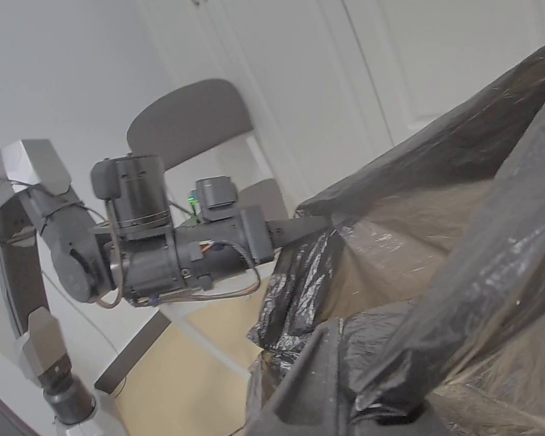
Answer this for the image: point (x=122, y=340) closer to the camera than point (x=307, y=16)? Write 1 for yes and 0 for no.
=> 0
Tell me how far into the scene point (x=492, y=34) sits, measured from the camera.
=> I'd estimate 10.7 in.
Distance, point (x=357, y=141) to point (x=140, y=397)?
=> My estimate is 49.3 in.
